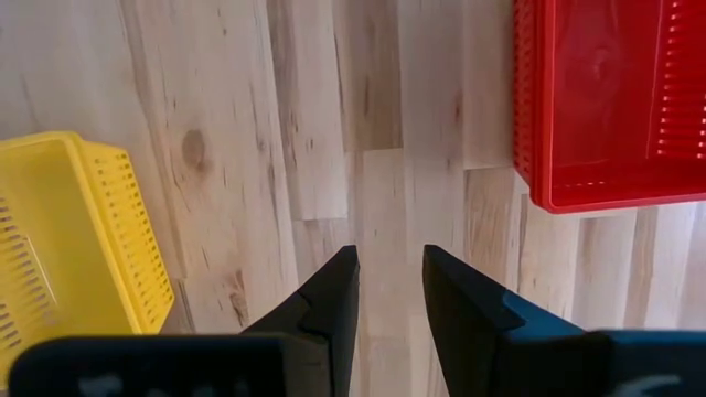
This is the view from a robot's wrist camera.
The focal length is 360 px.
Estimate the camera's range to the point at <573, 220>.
27.7 cm
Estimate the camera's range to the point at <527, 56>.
21.8 cm
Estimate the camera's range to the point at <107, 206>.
21.8 cm
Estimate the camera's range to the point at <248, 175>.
26.7 cm
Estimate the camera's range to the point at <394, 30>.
24.3 cm
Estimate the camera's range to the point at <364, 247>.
28.1 cm
